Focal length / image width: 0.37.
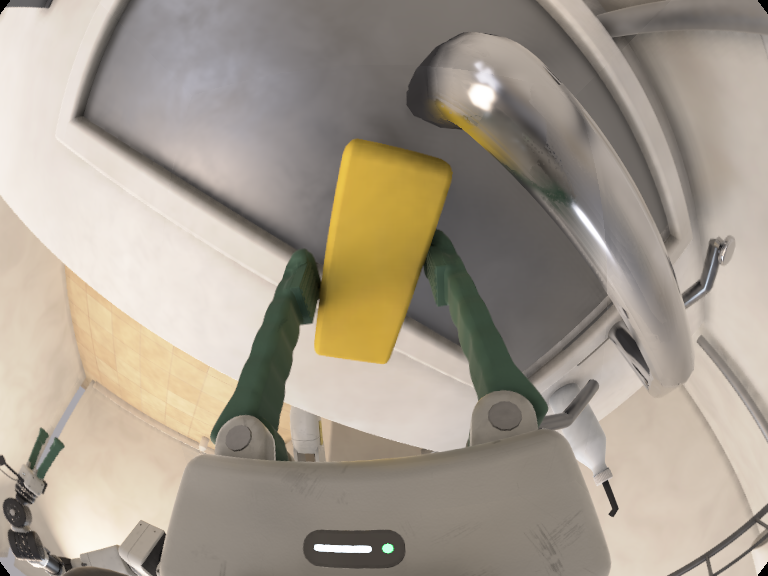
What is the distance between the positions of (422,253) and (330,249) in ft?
0.156

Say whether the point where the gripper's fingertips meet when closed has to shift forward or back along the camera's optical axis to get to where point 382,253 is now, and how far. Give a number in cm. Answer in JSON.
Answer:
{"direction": "back", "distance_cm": 3.1}

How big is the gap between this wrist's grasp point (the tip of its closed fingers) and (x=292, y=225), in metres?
0.118

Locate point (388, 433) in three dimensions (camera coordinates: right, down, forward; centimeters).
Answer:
(0.8, 26.6, 47.4)

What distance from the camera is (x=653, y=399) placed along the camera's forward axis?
3.577 feet

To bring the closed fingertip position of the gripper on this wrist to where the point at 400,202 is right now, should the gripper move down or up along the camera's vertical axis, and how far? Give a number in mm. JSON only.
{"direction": "up", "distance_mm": 25}

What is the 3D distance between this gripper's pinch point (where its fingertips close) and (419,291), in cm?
13.3

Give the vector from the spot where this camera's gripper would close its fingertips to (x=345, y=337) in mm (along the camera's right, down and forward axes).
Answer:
(-16, 46, 1)

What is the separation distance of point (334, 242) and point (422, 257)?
46 millimetres

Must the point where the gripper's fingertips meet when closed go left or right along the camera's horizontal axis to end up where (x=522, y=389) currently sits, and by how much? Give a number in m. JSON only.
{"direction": "right", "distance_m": 0.050}

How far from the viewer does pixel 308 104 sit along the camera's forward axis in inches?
7.66

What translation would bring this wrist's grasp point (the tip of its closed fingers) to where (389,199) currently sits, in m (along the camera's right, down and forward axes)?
(0.011, -0.026, -0.046)

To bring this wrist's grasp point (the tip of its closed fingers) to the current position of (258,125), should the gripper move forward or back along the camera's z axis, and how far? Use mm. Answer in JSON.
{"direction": "forward", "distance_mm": 24}

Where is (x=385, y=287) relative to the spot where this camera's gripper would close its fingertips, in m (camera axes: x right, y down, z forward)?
(0.009, 0.015, -0.019)

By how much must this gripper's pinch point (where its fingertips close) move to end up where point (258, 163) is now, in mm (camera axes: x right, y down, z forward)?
(-102, -95, 43)

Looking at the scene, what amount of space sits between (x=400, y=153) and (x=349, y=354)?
128 millimetres

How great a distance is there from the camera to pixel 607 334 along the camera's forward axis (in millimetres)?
334

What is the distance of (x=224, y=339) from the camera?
33.5cm

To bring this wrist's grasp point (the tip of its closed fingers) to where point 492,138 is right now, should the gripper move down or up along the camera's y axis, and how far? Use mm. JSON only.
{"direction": "up", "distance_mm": 28}

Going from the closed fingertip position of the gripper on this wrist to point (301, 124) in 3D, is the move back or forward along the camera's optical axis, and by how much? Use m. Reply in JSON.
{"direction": "forward", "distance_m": 0.028}
